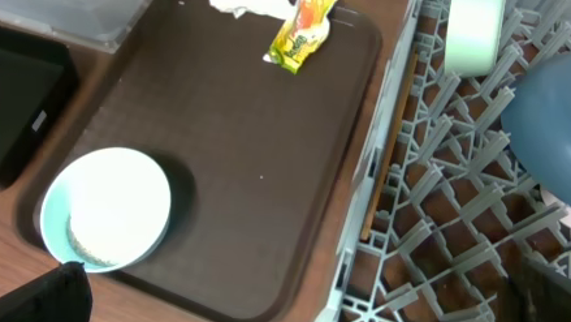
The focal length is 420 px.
* **the rack at 423,287 depth (from camera):** 395 millimeters
* **depth reading for pixel 331,314:** 362 millimeters
* **nearer the camera, pixel 323,313 or pixel 82,3:** Pixel 323,313
* **pixel 541,202 z distance from camera:** 427 millimeters
* **pixel 323,313 to pixel 541,202 straight line:** 252 millimeters
